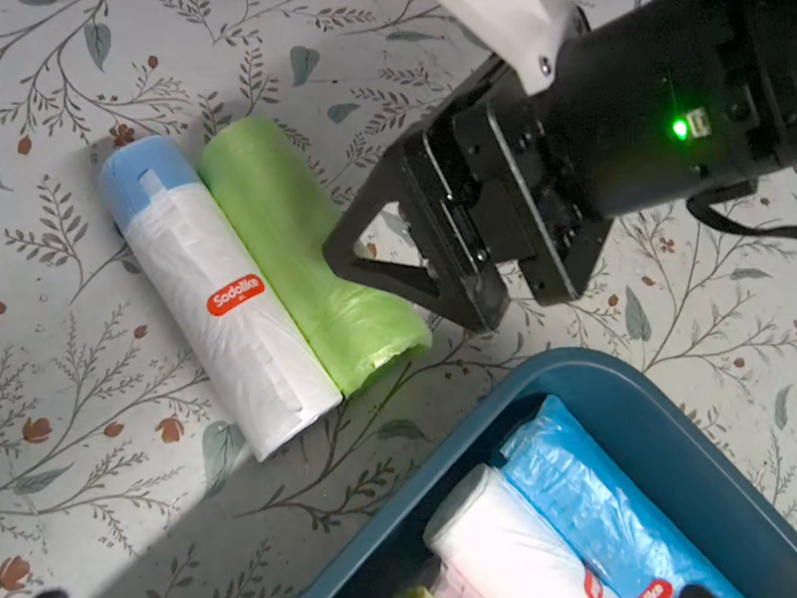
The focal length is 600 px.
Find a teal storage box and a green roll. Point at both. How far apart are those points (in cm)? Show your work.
Teal storage box: pixel (692, 482), depth ~ 26.5 cm
Green roll: pixel (358, 325), depth ~ 26.5 cm
Gap in the image plane ~ 16.1 cm
Depth gap = 26.5 - 26.5 = 0.0 cm
Distance = sqrt(gap in the image plane**2 + depth gap**2) = sqrt(16.1**2 + 0.0**2) = 16.1 cm
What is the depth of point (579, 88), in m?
0.174
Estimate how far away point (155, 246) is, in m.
0.261
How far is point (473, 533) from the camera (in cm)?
24.8
